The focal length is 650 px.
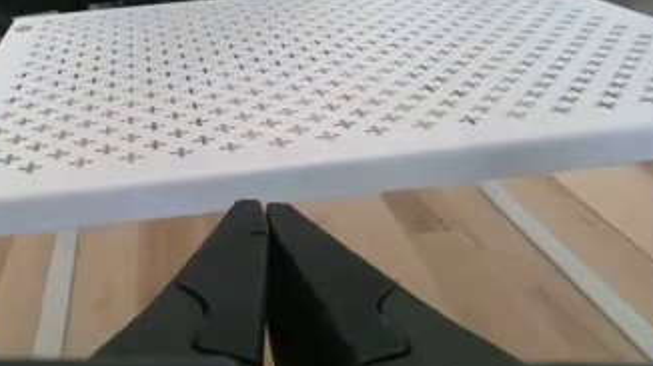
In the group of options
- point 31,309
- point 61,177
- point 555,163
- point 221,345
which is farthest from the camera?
point 31,309

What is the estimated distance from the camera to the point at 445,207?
472mm

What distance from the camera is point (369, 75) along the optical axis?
272mm

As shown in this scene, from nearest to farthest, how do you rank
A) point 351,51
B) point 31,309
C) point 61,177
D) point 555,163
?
point 61,177 < point 555,163 < point 351,51 < point 31,309

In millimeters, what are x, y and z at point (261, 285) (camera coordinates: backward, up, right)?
(-75, -11, -8)

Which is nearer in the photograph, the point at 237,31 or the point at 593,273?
the point at 237,31

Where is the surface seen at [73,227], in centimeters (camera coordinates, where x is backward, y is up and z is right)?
(-19.0, -1.4, -7.7)

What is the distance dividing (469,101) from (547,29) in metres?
0.10

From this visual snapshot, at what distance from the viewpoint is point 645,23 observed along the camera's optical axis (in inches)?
13.06

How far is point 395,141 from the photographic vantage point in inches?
8.54

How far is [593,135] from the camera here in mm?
226

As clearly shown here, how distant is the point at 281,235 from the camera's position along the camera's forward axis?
0.09 m

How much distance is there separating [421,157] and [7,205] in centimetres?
12.9

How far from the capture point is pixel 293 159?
205mm

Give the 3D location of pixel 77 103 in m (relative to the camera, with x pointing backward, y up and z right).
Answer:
(-0.245, 0.032, -0.100)

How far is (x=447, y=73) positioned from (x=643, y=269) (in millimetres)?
215

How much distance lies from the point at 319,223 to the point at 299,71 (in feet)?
0.62

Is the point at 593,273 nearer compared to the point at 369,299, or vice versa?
the point at 369,299

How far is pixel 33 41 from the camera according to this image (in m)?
0.32

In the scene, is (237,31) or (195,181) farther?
(237,31)

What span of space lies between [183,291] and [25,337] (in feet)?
1.05

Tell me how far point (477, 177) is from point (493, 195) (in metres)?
0.28

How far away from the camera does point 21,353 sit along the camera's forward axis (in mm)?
332
